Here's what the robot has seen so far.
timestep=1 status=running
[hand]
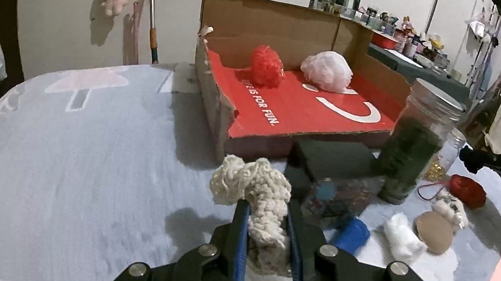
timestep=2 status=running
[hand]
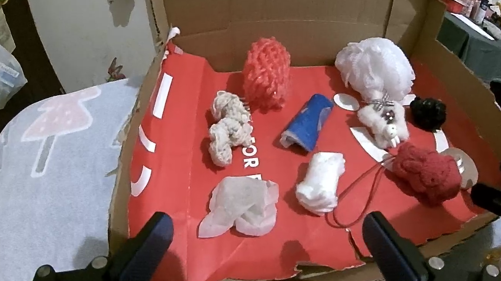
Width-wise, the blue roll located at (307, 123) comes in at 2.6 centimetres.
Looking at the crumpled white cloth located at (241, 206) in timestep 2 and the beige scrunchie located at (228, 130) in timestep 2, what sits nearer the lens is the crumpled white cloth.
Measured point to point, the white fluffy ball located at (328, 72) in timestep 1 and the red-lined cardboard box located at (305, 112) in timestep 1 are 11.9 centimetres apart.
